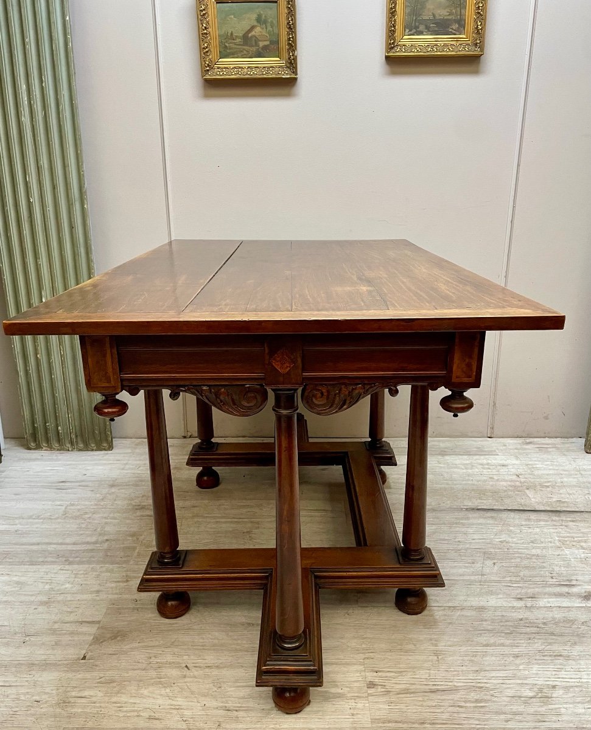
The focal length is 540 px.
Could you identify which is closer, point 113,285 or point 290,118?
point 113,285

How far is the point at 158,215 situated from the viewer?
253 cm

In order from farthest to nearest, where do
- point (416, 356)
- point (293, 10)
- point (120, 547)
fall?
point (293, 10)
point (120, 547)
point (416, 356)

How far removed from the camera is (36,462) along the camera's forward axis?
259cm

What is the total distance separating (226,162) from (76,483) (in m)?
1.60

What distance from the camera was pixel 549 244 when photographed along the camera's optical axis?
2553 mm

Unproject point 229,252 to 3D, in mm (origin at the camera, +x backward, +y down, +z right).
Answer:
(-2033, -429, -250)

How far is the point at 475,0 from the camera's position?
2252mm

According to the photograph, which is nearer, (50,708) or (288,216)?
(50,708)

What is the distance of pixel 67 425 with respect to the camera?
2680 millimetres

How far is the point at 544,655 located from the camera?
1.44 meters

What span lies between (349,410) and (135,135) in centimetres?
167

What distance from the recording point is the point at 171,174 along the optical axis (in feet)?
8.13

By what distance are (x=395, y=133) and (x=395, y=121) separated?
5 centimetres

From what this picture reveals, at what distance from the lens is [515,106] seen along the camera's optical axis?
7.87ft

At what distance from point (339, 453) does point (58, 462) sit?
137 centimetres

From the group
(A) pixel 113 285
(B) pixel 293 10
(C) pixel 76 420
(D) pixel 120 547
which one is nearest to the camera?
(A) pixel 113 285

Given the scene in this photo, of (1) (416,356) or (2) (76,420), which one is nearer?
(1) (416,356)

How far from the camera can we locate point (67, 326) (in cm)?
104

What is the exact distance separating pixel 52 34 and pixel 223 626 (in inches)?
94.3

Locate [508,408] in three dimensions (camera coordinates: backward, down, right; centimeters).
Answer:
(-279, 23, 111)

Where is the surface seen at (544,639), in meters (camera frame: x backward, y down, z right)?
(-1.50, 0.77, 0.70)

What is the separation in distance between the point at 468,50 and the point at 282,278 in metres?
1.61
